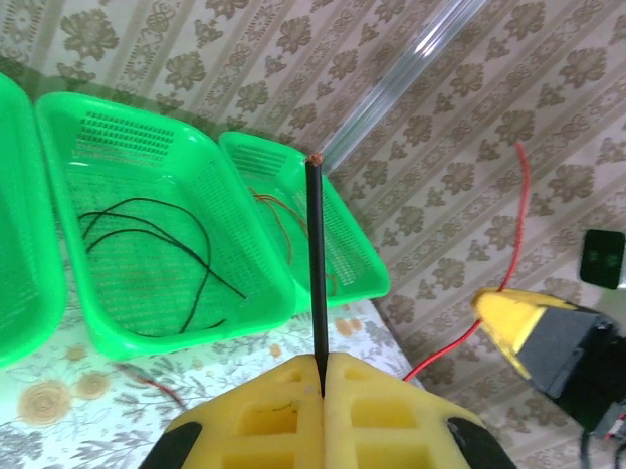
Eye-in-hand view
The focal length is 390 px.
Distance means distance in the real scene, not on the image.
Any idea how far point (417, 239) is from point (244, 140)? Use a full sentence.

Point (244, 140) lies at a distance from point (417, 239) of about 41.1 cm.

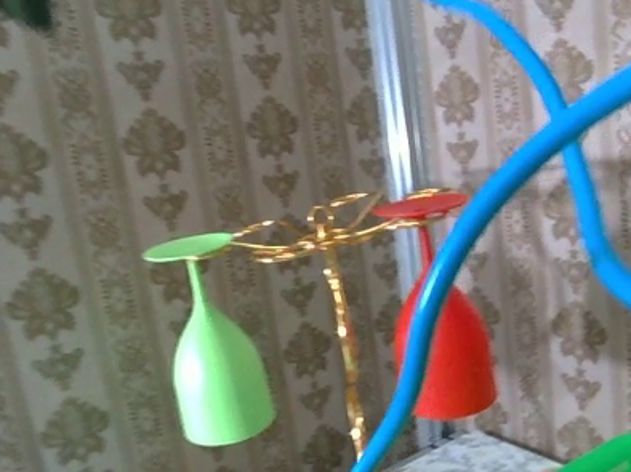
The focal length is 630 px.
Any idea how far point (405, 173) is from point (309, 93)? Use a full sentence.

Point (309, 93) lies at a distance from point (405, 173) of about 15.8 cm.

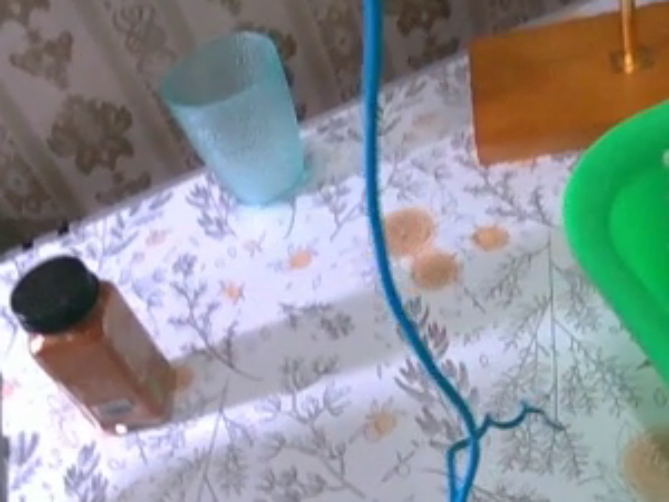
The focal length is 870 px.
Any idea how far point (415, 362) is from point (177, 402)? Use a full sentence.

Point (177, 402) lies at a distance from point (415, 362) of about 13.9 cm.

